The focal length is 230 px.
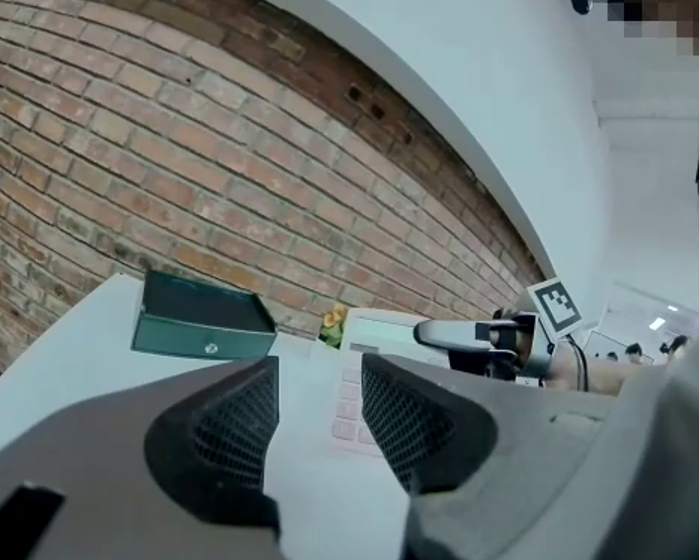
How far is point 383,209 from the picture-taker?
605 mm

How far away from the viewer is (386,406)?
9.4 centimetres

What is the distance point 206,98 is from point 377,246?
0.57 m

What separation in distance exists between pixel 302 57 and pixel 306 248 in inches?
18.60

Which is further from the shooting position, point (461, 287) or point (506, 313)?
point (461, 287)

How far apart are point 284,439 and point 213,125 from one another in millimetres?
599

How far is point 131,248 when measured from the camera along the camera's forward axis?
0.37 metres

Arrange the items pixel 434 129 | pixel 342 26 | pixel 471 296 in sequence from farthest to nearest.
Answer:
pixel 471 296, pixel 434 129, pixel 342 26

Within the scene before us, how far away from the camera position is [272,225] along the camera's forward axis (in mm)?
495

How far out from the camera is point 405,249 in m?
0.69

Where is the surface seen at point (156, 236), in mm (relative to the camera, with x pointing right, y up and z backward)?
(-422, 80, -389)

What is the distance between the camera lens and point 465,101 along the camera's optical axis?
42.7cm

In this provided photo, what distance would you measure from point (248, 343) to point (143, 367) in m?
0.18

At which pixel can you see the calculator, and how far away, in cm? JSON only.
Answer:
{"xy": [347, 413], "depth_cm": 19.2}

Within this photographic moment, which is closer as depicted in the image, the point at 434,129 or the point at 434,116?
the point at 434,116

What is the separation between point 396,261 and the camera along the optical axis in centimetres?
69.1

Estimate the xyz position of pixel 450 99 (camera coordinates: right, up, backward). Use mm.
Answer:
(253, 408, -411)

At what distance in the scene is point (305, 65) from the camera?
0.38 m
